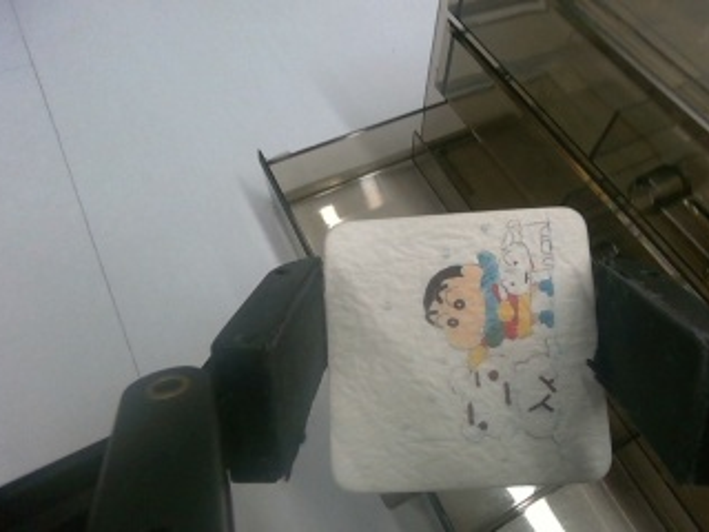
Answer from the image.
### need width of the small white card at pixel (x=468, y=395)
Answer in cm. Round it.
My estimate is 5 cm.

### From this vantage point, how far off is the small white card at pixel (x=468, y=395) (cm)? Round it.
Roughly 8 cm from the viewpoint.

